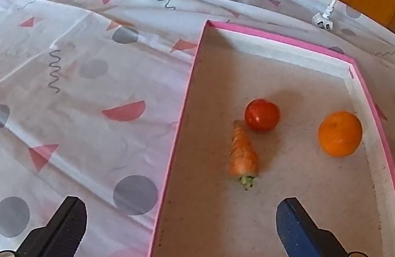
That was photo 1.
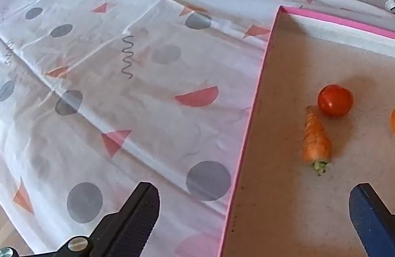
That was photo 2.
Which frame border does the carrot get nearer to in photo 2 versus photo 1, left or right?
Right.

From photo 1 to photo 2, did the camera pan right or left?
Left.

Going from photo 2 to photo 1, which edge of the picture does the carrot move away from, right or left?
Right.

